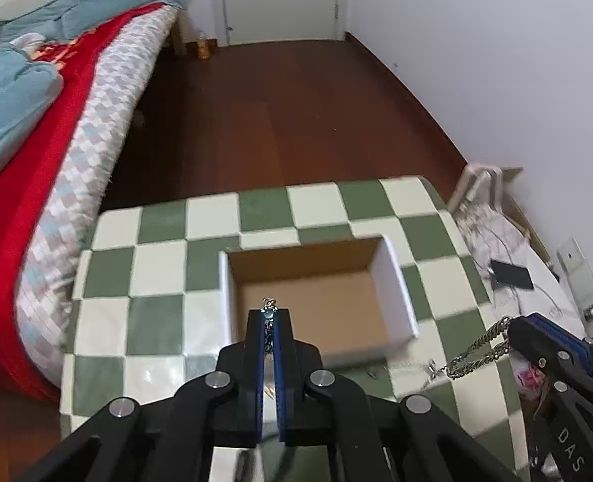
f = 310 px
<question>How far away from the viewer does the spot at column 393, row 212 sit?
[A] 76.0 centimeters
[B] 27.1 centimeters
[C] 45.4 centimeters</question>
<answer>C</answer>
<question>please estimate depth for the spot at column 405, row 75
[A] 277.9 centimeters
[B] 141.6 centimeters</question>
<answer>B</answer>
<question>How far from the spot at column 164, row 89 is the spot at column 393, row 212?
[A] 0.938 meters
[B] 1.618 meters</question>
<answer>B</answer>
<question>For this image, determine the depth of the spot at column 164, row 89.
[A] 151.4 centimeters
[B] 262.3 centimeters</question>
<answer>A</answer>
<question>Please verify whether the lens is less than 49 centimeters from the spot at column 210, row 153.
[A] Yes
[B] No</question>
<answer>B</answer>
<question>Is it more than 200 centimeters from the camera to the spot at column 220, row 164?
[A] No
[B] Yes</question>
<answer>A</answer>
